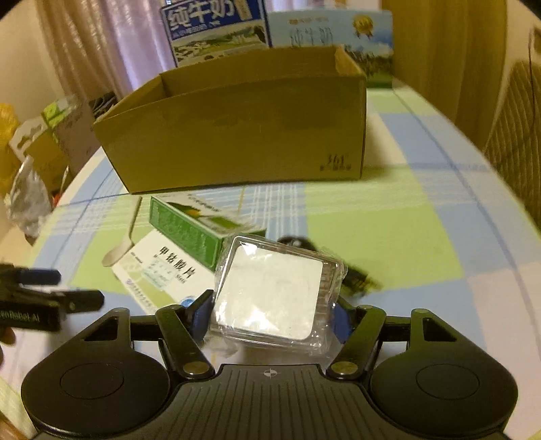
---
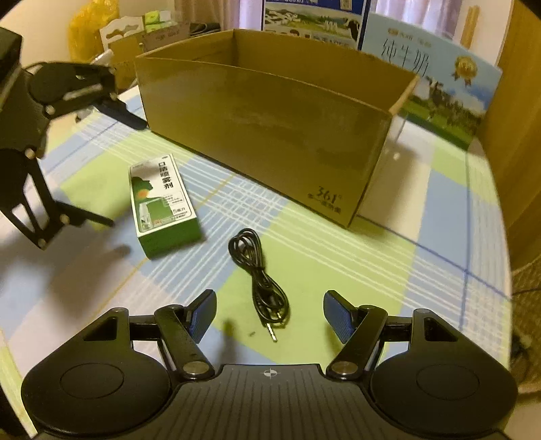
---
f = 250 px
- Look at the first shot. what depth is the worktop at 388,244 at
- Roughly 225 mm.
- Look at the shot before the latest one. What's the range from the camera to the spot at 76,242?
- The depth is 298 mm.
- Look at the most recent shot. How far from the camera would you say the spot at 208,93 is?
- 227 mm, roughly.
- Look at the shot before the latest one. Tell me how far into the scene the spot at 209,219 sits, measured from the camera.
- 212 mm from the camera.
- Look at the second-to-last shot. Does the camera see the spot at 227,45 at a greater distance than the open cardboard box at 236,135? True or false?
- True.
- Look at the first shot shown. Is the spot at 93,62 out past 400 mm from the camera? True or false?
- True.
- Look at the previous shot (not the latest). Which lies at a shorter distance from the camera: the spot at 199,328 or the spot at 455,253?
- The spot at 199,328 is closest.
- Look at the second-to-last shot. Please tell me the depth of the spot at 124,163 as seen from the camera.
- I'd estimate 301 mm.
